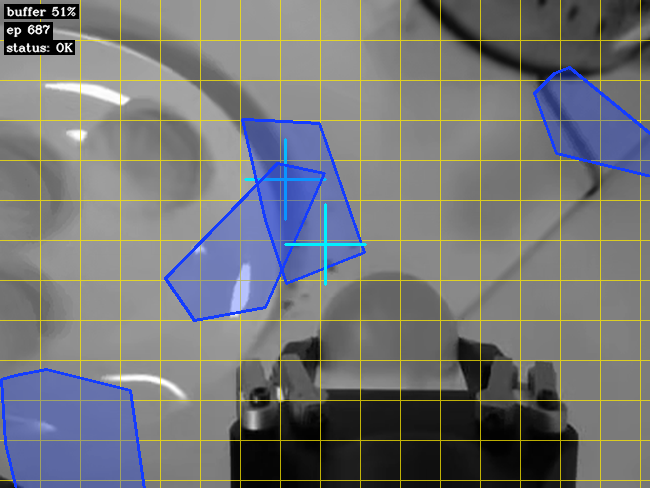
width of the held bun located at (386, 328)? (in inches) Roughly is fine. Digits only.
3
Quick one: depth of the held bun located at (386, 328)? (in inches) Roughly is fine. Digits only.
9
